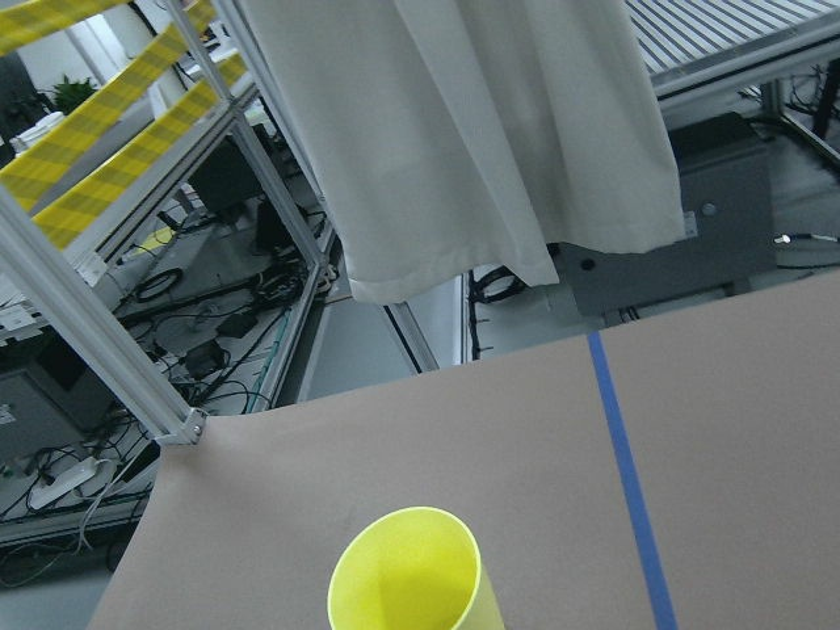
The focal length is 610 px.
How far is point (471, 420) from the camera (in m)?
0.478
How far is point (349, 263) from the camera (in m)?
1.143
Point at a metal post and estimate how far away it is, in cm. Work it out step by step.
Pixel: (36, 265)
Opposite edges: (67, 341), (105, 307)
Size in pixels = √((105 - 67)² + (341 - 307)²) = 51 px
Actual size ≈ 4.1 cm
Depth = focal length × actual size / size in pixels = 610 × 4.1 / 51 = 49.0 cm
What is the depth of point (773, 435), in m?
0.372
